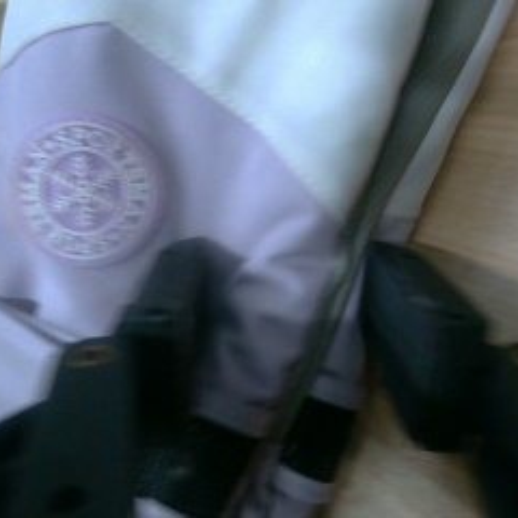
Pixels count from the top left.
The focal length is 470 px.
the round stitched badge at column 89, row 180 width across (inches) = 1.2
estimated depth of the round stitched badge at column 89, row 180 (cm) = 10.0
